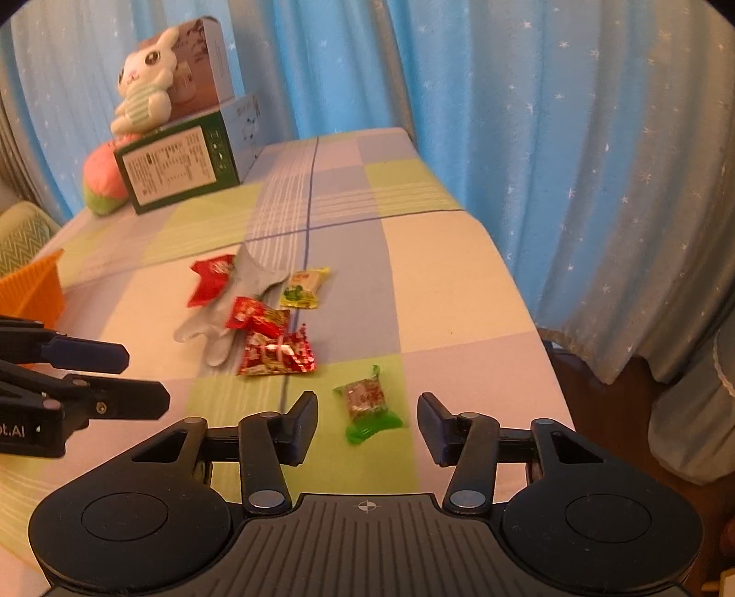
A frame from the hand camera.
The yellow-green sachet near (303, 289) sits two hundred sixty-five millimetres from the camera.
Checking the green box near (177, 167) against the shiny red packet near (275, 356), the farther from the camera turns out to be the green box.
The smaller red packet near (257, 317) lies at roughly two hundred thirty-six millimetres from the camera.
From where the picture was taken, the checked tablecloth near (450, 294) is about two hundred fifty-nine millimetres away.
The camera depth at the larger red packet near (209, 280) is two hundred eighty millimetres.
The direct distance between the larger red packet near (209, 280) and the shiny red packet near (275, 356) works out to one hundred fifteen millimetres.
As far as I can tell, the point at (332, 41) is five hundred seventy-nine millimetres from the camera.
